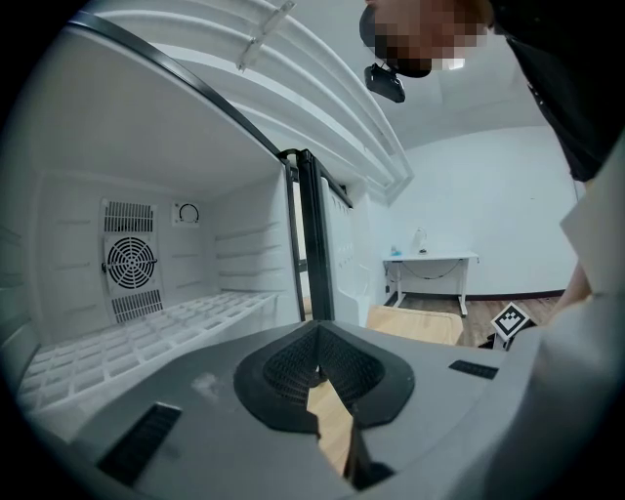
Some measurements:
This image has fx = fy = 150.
> Could you work out the distance between pixel (305, 336) and pixel (422, 129), in cm? Digits only.
315.4
> How far back from the lens is pixel (438, 324), in cm? Digits only.
38.7
> What distance separates pixel (305, 336) from the camera, in cm? Digits only.
8.8
> What's the range from the camera to pixel (421, 153), in cm? Digits only.
183.9
> How far into the scene is pixel (422, 129), counting from the camera, in cm? Digits only.
171.3
> Are the camera and pixel (260, 249) less than 18 centimetres apart? Return a boolean.
False
> Tell me the distance from the camera to pixel (351, 170). Give it in cm. Digits only.
141.6
